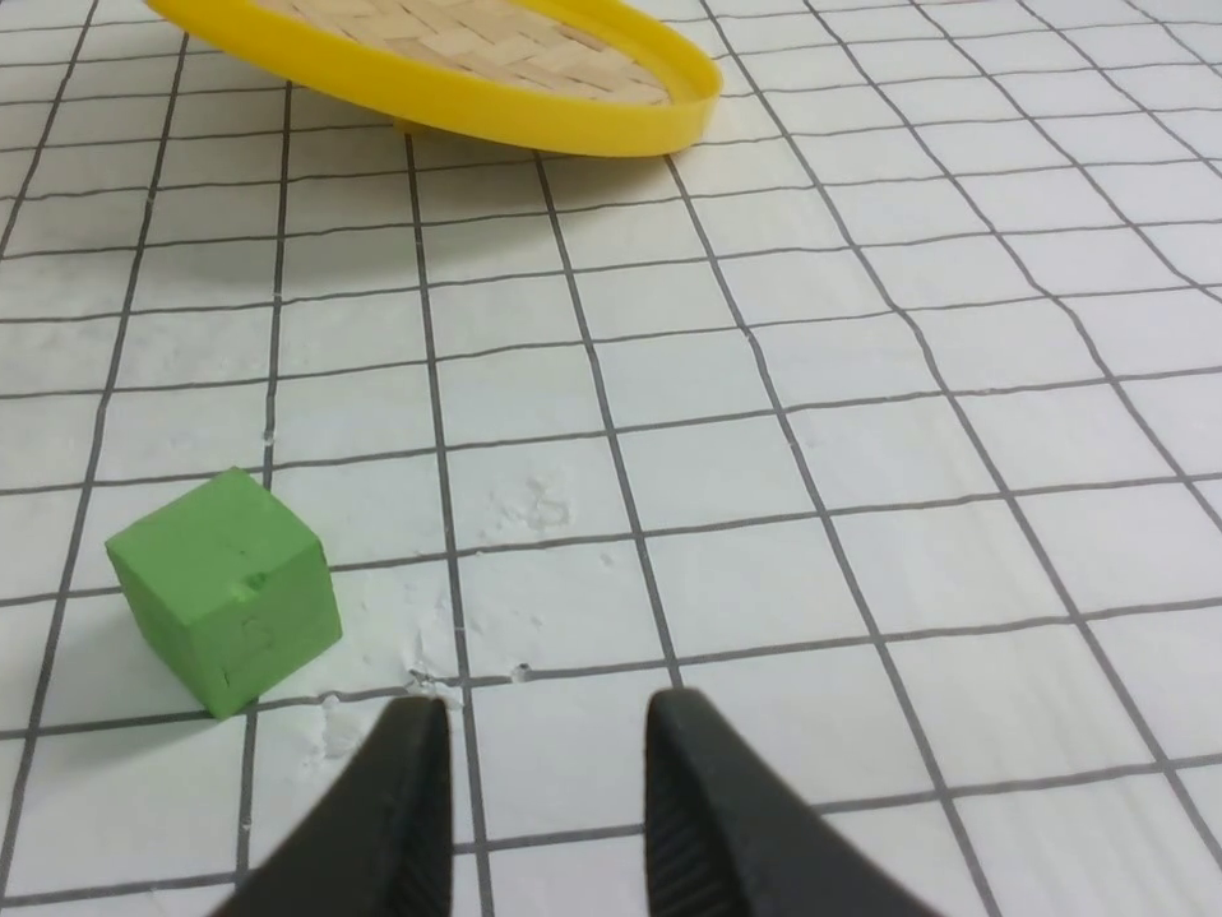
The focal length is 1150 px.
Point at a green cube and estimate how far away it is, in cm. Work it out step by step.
Position in the image: (222, 559)
Endpoints: (171, 503), (291, 673)
Span in the image = sqrt((291 - 171)^2 + (673 - 503)^2) = 208 px
Real span: about 4.6 cm
Distance = focal length * real span / span in the image = 1150 * 4.6 / 208 = 25.4 cm
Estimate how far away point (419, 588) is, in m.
0.281
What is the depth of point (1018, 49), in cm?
48.9
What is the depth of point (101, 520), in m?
0.302
